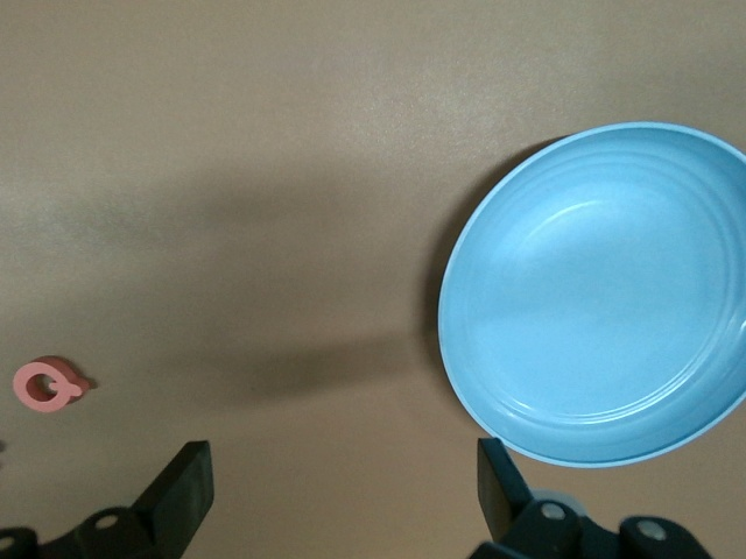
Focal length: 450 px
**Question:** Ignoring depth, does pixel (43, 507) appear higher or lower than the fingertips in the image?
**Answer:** Lower

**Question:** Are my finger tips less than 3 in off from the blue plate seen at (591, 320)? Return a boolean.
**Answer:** False

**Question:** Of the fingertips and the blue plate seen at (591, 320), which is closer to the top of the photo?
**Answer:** The blue plate seen at (591, 320)

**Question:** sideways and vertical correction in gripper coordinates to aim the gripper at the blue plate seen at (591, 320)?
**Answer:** Right: 5.6 in and up: 0.9 in

